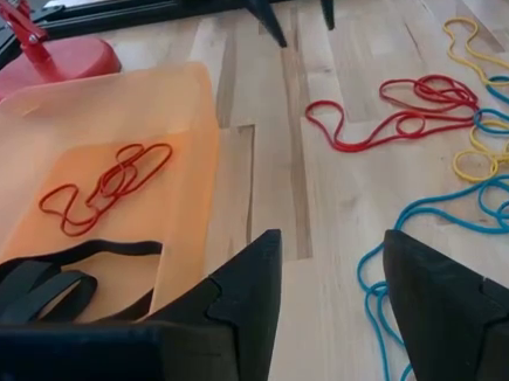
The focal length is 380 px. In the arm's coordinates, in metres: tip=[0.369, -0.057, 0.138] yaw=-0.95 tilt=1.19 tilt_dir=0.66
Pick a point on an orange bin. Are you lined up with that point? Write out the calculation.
Orange bin: pixel (45, 143)
Spot straight below the gripper: below the image
Error right in the image ≈ -0.271 m
Error up in the image ≈ 0.227 m
Image right, in the arm's axes = (cos(yaw), sin(yaw)) = (cos(-0.95), sin(-0.95)) = (0.582, -0.813)
Image up, in the arm's axes = (-sin(yaw), cos(yaw)) = (0.813, 0.582)
Move = error right * image right + error up * image up = -0.271 * (0.582, -0.813) + 0.227 * (0.813, 0.582) = (0.027, 0.352) m
Target = tip + move = (0.369, -0.057) + (0.027, 0.352) = (0.396, 0.295) m
Distance to move = sqrt(0.027^2 + 0.352^2) = 0.353 m
Lined up (within 0.02 m)? 0.353 >= 0.02, so no
